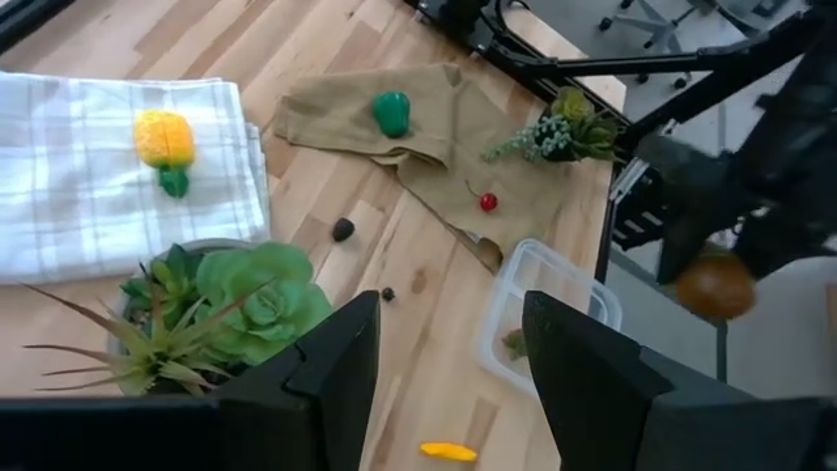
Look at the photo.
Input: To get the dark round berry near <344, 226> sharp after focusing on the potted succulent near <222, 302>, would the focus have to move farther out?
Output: yes
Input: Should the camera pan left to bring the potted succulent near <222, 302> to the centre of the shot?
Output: yes
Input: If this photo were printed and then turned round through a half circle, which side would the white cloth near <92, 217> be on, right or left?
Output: right
